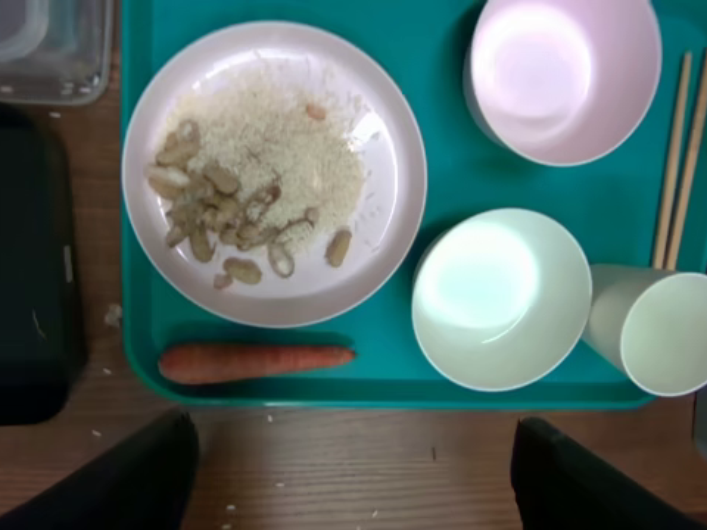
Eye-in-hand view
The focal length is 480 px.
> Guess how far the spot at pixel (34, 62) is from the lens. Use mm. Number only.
278
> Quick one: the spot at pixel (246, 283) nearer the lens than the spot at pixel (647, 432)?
yep
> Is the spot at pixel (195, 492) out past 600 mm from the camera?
nope
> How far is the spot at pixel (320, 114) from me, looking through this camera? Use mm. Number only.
302
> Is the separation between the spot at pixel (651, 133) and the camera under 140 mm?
nope
